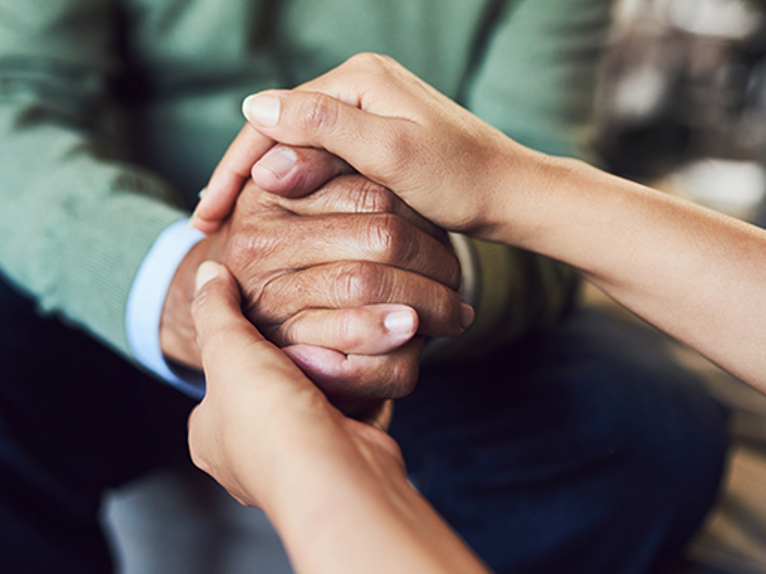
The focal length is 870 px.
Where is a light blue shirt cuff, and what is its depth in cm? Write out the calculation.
Position in the image: (153, 305)
Opposite edges: (159, 375), (163, 230)
Size in the image = sqrt((163 - 159)^2 + (375 - 230)^2) = 145 px
True size: about 6.5 cm
Distance from the camera = focal length * true size / size in the image = 870 * 6.5 / 145 = 39.0 cm
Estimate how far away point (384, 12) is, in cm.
52.6
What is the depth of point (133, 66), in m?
0.54
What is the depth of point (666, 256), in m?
0.33
